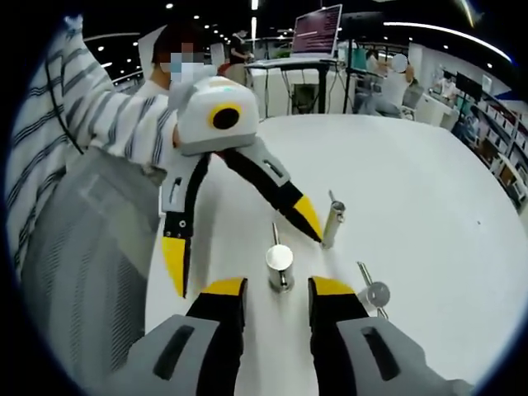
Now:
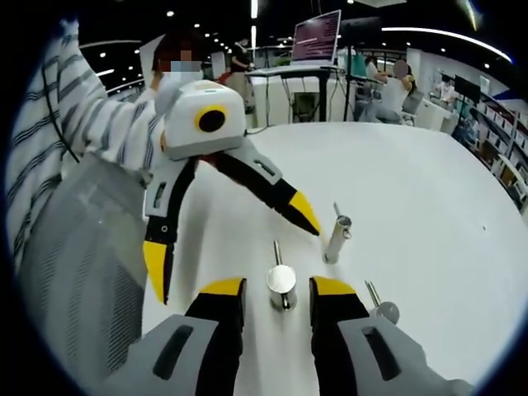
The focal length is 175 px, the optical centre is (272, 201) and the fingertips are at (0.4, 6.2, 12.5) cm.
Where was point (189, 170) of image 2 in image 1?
[203, 165]
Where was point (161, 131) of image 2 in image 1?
[173, 127]
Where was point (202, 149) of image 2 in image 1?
[215, 146]
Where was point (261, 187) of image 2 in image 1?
[268, 188]
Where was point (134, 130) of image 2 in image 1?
[142, 125]
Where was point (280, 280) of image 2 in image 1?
[279, 259]
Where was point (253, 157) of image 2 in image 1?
[263, 157]
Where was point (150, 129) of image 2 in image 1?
[161, 124]
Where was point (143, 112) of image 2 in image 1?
[152, 107]
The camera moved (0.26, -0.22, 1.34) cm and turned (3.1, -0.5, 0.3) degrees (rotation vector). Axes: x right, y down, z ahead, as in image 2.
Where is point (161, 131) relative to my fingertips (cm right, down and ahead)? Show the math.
Match in image 1: (173, 127)
Lens distortion: too large to triangulate
Depth by eye ~ 16.3 cm
Right of the camera ~ -13.0 cm
Down from the camera ~ -8.2 cm
From the fingertips = (right, down, depth) - fingertips = (-13.0, -8.2, 16.3) - (0.4, 6.2, 12.5) = (-13.4, -14.4, 3.8) cm
Would the fingertips close on that exact spot? no
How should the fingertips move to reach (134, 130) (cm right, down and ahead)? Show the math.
Match in image 1: (142, 125)
Lens distortion: too large to triangulate
Depth by eye ~ 15.6 cm
Right of the camera ~ -17.5 cm
Down from the camera ~ -9.0 cm
From the fingertips = (right, down, depth) - fingertips = (-17.5, -9.0, 15.6) - (0.4, 6.2, 12.5) = (-17.9, -15.2, 3.1) cm
Would the fingertips close on that exact spot? no
